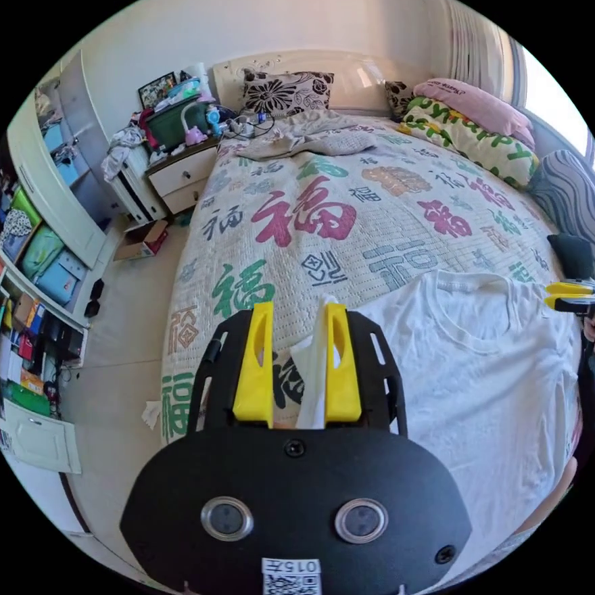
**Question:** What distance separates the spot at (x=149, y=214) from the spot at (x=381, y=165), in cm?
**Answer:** 157.8 cm

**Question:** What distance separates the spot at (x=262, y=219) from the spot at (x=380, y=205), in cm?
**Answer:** 25.0 cm

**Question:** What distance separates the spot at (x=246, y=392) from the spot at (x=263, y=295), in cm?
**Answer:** 21.4 cm

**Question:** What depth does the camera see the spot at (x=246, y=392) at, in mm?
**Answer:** 67 mm

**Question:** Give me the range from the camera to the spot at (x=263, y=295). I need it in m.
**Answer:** 0.275 m

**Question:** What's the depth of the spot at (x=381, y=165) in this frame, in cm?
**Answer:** 46.8 cm

